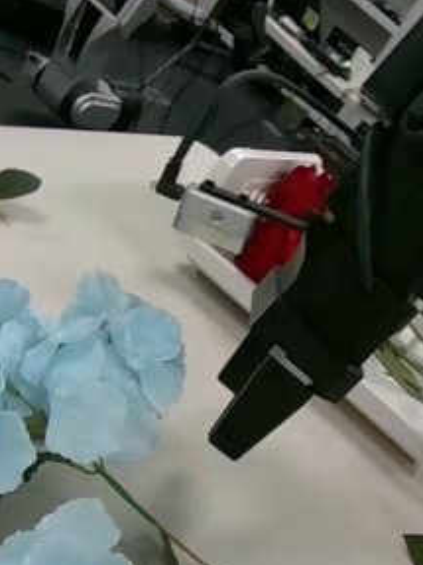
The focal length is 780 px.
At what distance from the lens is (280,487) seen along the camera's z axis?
0.555 meters

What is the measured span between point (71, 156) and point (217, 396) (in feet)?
1.154

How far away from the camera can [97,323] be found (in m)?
0.384

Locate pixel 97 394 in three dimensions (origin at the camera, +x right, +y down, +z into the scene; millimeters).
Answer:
(-52, 52, 356)

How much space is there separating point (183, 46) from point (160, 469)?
14.005ft

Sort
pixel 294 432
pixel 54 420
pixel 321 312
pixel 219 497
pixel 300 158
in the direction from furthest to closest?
pixel 300 158
pixel 294 432
pixel 219 497
pixel 321 312
pixel 54 420

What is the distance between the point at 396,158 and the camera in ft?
1.304

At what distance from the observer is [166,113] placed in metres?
3.852

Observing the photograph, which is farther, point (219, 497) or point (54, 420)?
point (219, 497)

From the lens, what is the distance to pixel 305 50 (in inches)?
131.30

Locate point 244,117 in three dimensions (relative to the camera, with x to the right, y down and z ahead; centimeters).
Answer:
(19.7, -89.5, 449.8)

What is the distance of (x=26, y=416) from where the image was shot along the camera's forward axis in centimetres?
36.7

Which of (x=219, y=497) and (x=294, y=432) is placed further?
(x=294, y=432)

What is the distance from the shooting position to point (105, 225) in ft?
2.487

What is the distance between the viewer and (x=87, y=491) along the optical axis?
17.35 inches

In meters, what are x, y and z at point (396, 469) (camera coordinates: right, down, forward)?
(0.170, 0.172, 0.688)

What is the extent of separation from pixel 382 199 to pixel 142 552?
0.232m

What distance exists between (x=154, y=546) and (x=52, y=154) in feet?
1.618

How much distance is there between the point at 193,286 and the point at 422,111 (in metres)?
0.400

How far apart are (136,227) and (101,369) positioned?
0.434 m

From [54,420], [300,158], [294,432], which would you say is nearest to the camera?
[54,420]

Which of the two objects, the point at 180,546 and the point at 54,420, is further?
the point at 180,546

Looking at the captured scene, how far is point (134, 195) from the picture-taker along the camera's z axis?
0.863 metres
